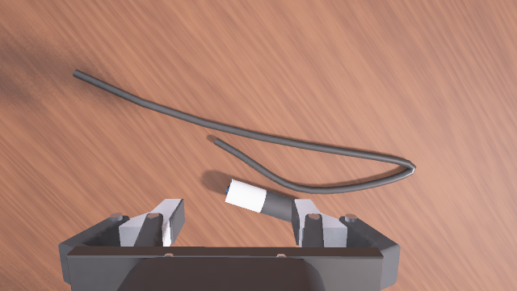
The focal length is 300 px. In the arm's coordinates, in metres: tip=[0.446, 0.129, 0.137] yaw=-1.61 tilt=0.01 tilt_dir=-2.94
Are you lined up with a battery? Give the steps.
Battery: at (259, 200)
Where the gripper would land: (245, 161)
Error right in the image ≈ 0.012 m
Error up in the image ≈ -0.028 m
Image right, in the arm's axes = (cos(yaw), sin(yaw)) = (cos(-1.61), sin(-1.61)) = (-0.039, -0.999)
Image up, in the arm's axes = (-sin(yaw), cos(yaw)) = (0.999, -0.039)
Move = error right × image right + error up × image up = 0.012 × (-0.039, -0.999) + (-0.028) × (0.999, -0.039) = (-0.028, -0.011) m
New position = tip + move = (0.446, 0.129) + (-0.028, -0.011) = (0.418, 0.118) m
Distance to move = √((-0.028)² + (-0.011)²) = 0.030 m
Lined up (within 0.02 m)? 0.030 ≥ 0.02, so no
